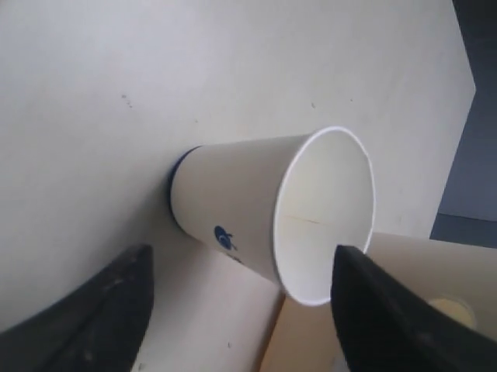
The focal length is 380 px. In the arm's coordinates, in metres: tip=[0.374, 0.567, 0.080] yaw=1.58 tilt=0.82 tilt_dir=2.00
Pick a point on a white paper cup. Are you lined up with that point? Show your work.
White paper cup: pixel (241, 204)
Where the gripper would land if lowered vertically: (114, 227)
Offset right in the image: about 0.027 m
Offset up in the image: about 0.015 m
Image right, in the arm's axes = (cos(yaw), sin(yaw)) = (cos(1.58), sin(1.58)) = (-0.009, 1.000)
Image up, in the arm's axes = (-sin(yaw), cos(yaw)) = (-1.000, -0.009)
Move = offset right * image right + offset up * image up = 0.027 * (-0.009, 1.000) + 0.015 * (-1.000, -0.009) = (-0.015, 0.027) m
New position = tip + move = (0.374, 0.567) + (-0.015, 0.027) = (0.359, 0.594) m
Distance to move = sqrt((-0.015)^2 + 0.027^2) = 0.031 m
Lined up (within 0.02 m)? 0.031 >= 0.02, so no
